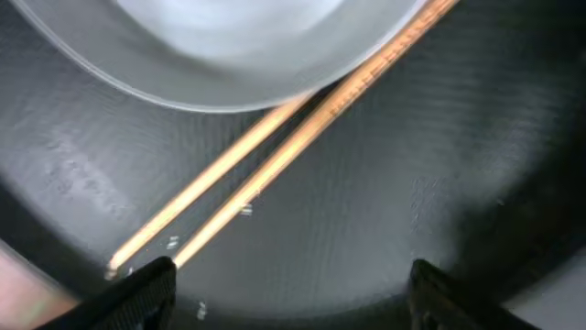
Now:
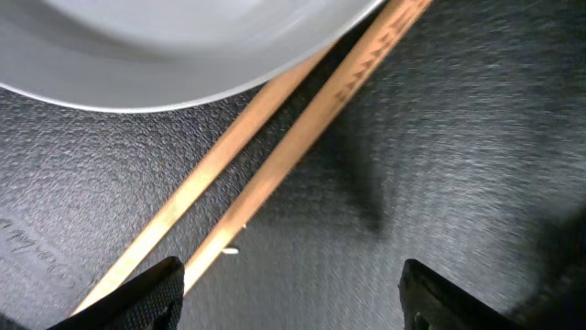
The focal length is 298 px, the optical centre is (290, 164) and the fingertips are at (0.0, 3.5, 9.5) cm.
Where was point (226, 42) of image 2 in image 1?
[254, 70]
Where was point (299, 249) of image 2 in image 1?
[296, 212]
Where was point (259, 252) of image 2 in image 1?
[266, 214]
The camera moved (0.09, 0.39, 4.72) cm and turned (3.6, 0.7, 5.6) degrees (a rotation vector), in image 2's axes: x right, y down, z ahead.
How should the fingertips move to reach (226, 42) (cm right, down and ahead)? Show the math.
Same point in image 1: (254, 70)
Lens distortion: small
With the camera's turn undone = (254, 70) rotated by (-3.6, -0.7, -5.6) degrees = (243, 94)
Disparity in y = 94 - 42 = 52 px
Pixels from centre = 94 - 164 = -70 px
Depth = (focal length × move down - pixels from centre × move ahead) / disparity = (298 × 0.39 - (-70) × 4.72) / 52 = (116.22 - (-330.4)) / 52 = 446.62 / 52 = 8.6 cm
Right of the camera = (x - centre x) × depth / focal length = (226 - 290) × 8.6 / 298 = -1.8 cm
Down from the camera = (y - centre y) × depth / focal length = (42 - 164) × 8.6 / 298 = -3.5 cm
From the fingertips = (right, down, depth) - fingertips = (-1.8, -3.5, 8.6) - (0.0, 3.5, 9.5) = (-1.8, -7.0, -0.9) cm
Would closing now pinch that exact spot? no
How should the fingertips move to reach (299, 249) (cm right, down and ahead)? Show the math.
Same point in image 1: (296, 212)
Lens distortion: small
With the camera's turn undone = (296, 212) rotated by (-3.6, -0.7, -5.6) degrees = (298, 231)
Disparity in y = 231 - 249 = -18 px
Pixels from centre = 231 - 164 = 67 px
Depth = (focal length × move down - pixels from centre × move ahead) / disparity = (298 × 0.39 - 67 × 4.72) / (-18) = (116.22 - 316.24) / (-18) = -200.02 / (-18) = 11.1 cm
Right of the camera = (x - centre x) × depth / focal length = (299 - 290) × 11.1 / 298 = 0.3 cm
Down from the camera = (y - centre y) × depth / focal length = (249 - 164) × 11.1 / 298 = 3.2 cm
From the fingertips = (right, down, depth) - fingertips = (0.3, 3.2, 11.1) - (0.0, 3.5, 9.5) = (0.3, -0.3, 1.6) cm
Would closing now pinch that exact spot? no
